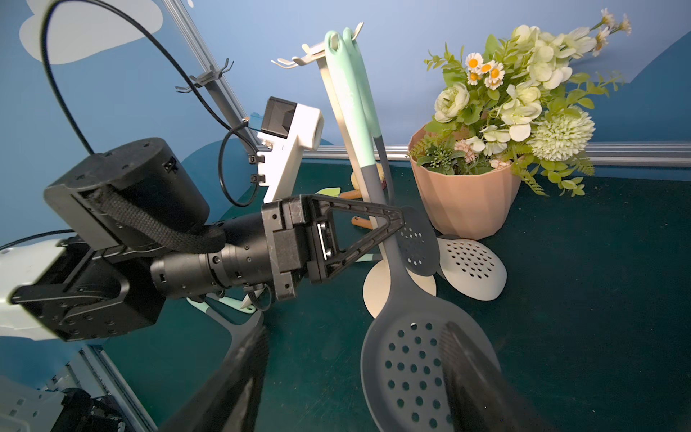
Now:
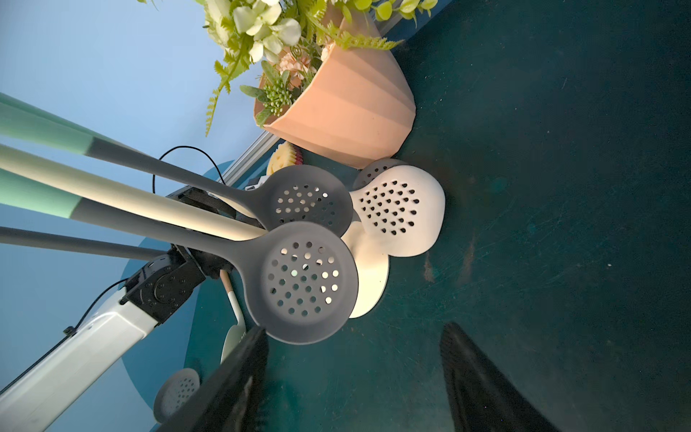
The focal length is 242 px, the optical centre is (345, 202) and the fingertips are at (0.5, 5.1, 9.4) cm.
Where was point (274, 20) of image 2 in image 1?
[500, 140]
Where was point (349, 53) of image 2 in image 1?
[511, 176]
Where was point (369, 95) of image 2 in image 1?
[497, 202]
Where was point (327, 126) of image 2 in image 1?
[459, 198]
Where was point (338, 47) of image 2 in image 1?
[509, 169]
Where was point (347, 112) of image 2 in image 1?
[478, 201]
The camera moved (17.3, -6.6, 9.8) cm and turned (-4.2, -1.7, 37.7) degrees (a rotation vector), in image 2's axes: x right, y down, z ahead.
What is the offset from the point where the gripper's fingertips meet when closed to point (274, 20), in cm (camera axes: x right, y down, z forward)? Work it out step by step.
Same point in image 1: (500, 140)
Lens distortion: small
Corrected for the turn = (500, 140) rotated by (4.2, 1.7, -37.7) degrees = (435, 31)
Parallax in x = 435 − 274 = 161 px
Pixels from centre = 435 − 345 = 90 px
Depth = (focal length × move right − pixels from centre × move ahead) ÷ parallax = (242 × 17.3 − 90 × 9.8) ÷ 161 = (4186.6 − 882) ÷ 161 = 3304.6 ÷ 161 = 20.5 cm
Right of the camera ≈ -6.1 cm
Down from the camera ≈ -14.3 cm
Offset = (right, down, depth) − fingertips = (-6.1, -14.3, 20.5) − (0.5, 5.1, 9.4) = (-6.6, -19.4, 11.1) cm
Is that point where the fingertips would close? no
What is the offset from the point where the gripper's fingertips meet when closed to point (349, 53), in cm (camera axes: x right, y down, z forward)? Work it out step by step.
Same point in image 1: (511, 176)
Lens distortion: small
Corrected for the turn = (511, 176) rotated by (4.2, 1.7, -37.7) degrees = (467, 55)
Parallax in x = 467 − 349 = 118 px
Pixels from centre = 467 − 345 = 122 px
Depth = (focal length × move right − pixels from centre × move ahead) ÷ parallax = (242 × 17.3 − 122 × 9.8) ÷ 118 = (4186.6 − 1195.6) ÷ 118 = 2991 ÷ 118 = 25.3 cm
Right of the camera ≈ 0.4 cm
Down from the camera ≈ -14.5 cm
Offset = (right, down, depth) − fingertips = (0.4, -14.5, 25.3) − (0.5, 5.1, 9.4) = (-0.1, -19.6, 15.9) cm
Is that point where the fingertips would close? no
